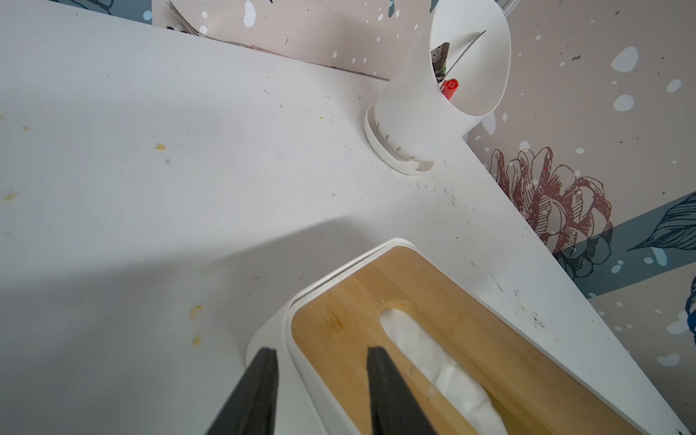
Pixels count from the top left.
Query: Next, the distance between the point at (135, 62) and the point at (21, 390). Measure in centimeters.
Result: 23.8
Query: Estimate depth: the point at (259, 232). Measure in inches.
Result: 8.4
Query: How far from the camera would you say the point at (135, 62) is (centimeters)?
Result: 22.7
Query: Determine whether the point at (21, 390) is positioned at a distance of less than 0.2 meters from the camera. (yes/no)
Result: yes
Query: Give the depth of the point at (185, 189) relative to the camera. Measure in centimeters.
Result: 19.6
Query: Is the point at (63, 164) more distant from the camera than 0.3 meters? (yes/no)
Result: no
